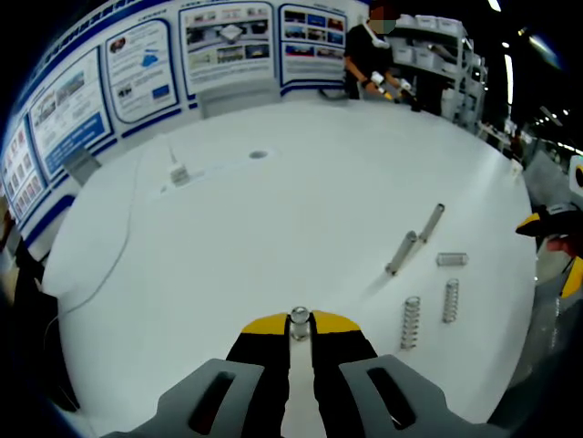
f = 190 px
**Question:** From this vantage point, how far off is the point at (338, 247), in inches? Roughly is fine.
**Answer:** 9 in

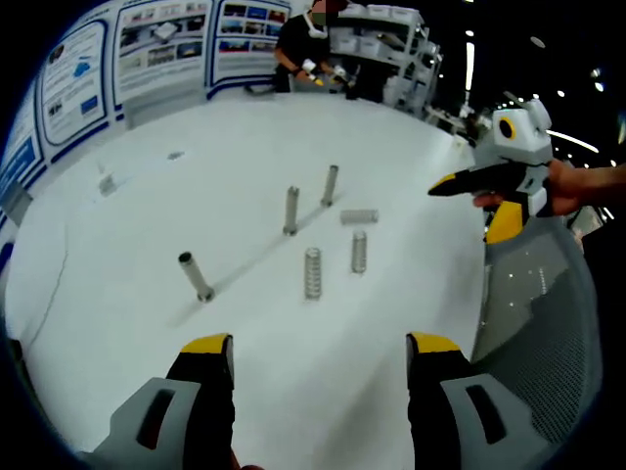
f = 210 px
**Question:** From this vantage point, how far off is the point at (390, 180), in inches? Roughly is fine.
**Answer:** 15 in

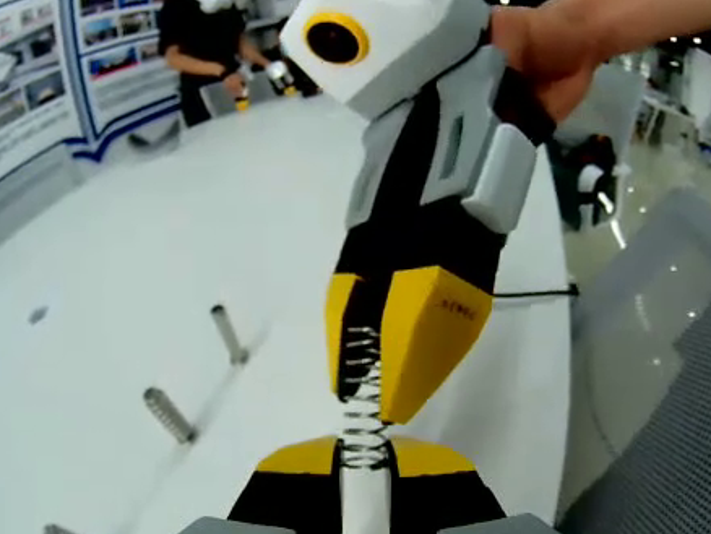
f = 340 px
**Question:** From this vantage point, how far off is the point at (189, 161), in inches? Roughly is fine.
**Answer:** 30 in

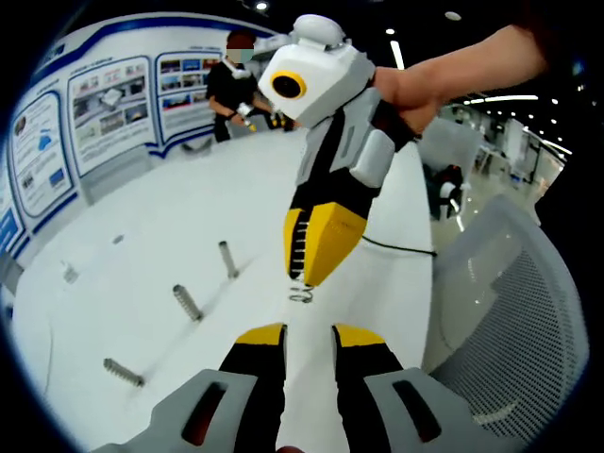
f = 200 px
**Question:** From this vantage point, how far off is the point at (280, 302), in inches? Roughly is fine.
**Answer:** 9 in

